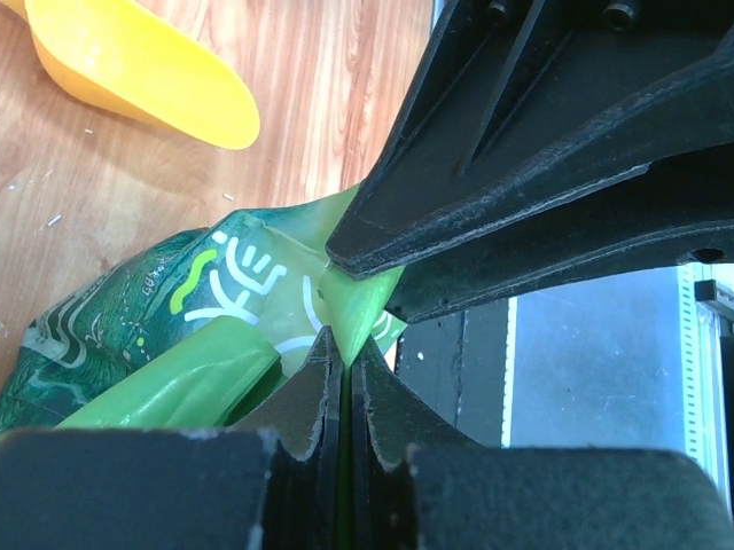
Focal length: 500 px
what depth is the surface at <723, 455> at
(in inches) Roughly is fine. 26 inches
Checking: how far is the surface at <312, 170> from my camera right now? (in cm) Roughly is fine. 35 centimetres
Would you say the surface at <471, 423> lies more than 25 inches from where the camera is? nope
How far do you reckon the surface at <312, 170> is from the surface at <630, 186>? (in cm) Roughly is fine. 26 centimetres
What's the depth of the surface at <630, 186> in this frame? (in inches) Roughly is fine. 5 inches
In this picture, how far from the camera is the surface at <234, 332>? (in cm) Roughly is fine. 13 centimetres
